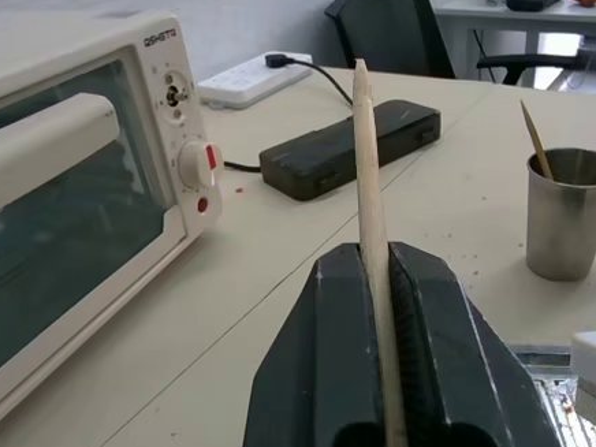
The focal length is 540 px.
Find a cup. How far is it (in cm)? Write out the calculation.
Position in the image: (570, 207)
Opposite edges: (573, 281), (575, 149)
Apparent size = √((575 − 573)² + (281 − 149)²) = 132 px
Physical size ≈ 9.5 cm
Distance = focal length × physical size ÷ apparent size = 540 × 9.5 ÷ 132 = 38.9 cm
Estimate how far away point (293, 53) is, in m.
0.93
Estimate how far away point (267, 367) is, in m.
0.07
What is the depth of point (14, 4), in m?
0.61
